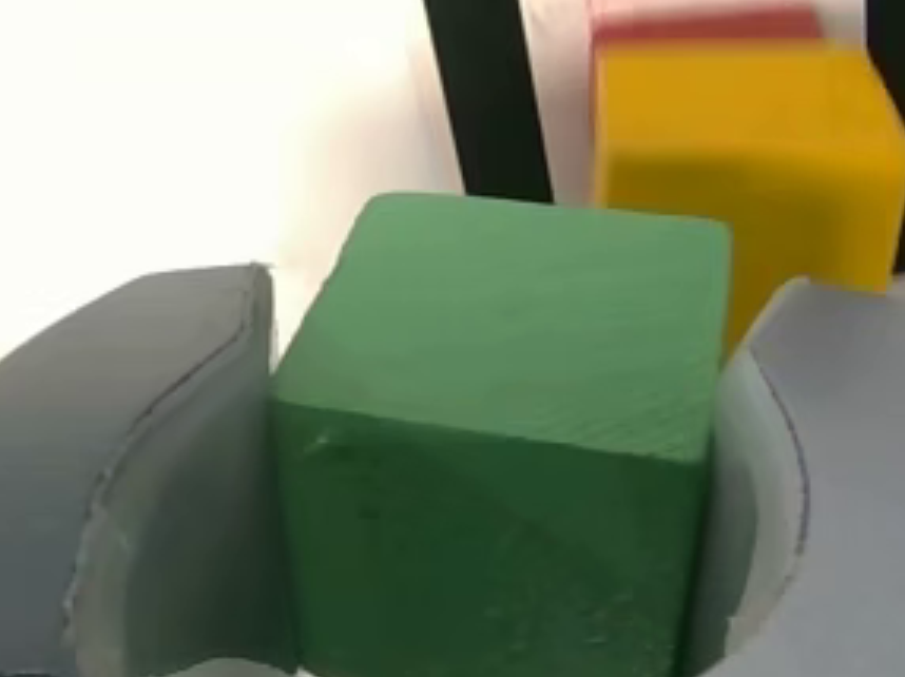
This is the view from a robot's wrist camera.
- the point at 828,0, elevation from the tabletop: 0.0 centimeters
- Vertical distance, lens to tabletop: 24.1 centimeters
